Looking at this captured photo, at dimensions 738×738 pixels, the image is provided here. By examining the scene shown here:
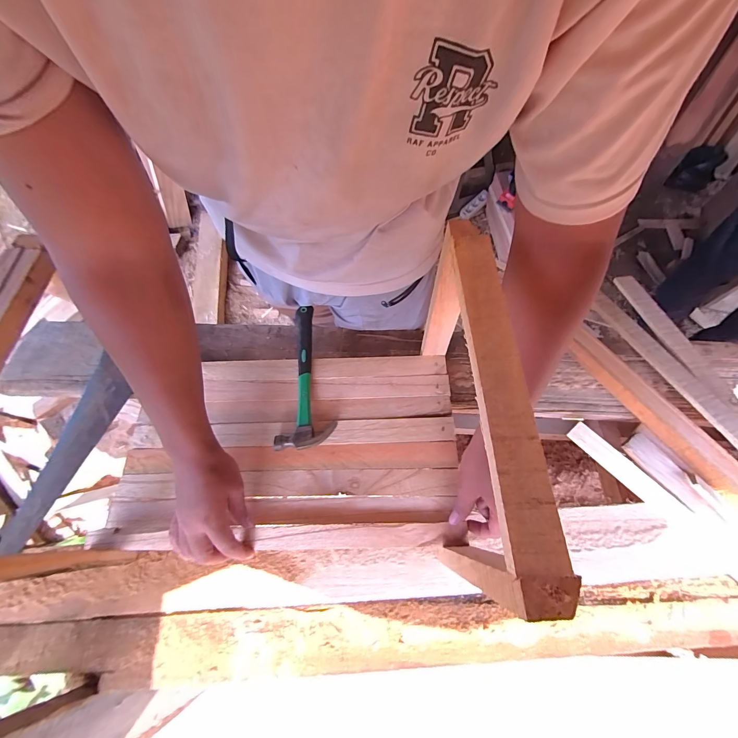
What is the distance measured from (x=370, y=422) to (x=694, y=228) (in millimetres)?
1987

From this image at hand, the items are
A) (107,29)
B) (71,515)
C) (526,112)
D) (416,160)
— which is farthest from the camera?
(71,515)

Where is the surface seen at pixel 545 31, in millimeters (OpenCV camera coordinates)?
(94, -180, 174)

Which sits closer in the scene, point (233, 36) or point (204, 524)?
point (233, 36)

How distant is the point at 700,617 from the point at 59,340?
3.743 feet

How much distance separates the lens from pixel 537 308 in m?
0.340

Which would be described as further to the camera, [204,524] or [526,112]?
[204,524]

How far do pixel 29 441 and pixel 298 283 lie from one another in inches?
48.32

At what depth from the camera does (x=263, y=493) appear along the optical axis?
19.16 inches

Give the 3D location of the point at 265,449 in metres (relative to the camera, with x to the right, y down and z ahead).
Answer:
(-0.164, 0.126, 0.516)

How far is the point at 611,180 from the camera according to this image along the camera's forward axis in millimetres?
252

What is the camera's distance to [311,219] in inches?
13.03

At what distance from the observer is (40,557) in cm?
35.6

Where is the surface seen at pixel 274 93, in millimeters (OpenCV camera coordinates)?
(-62, -181, 215)

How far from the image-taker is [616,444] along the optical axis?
1.696 ft

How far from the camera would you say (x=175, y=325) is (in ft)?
1.202

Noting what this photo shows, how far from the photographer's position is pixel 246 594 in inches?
18.18

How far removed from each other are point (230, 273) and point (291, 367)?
1.107 metres

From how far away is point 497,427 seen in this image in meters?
0.250

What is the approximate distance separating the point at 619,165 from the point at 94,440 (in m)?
0.786

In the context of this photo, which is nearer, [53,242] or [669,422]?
[53,242]

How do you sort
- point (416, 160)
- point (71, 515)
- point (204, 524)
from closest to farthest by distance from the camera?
point (416, 160)
point (204, 524)
point (71, 515)

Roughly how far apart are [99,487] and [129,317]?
103.9 centimetres
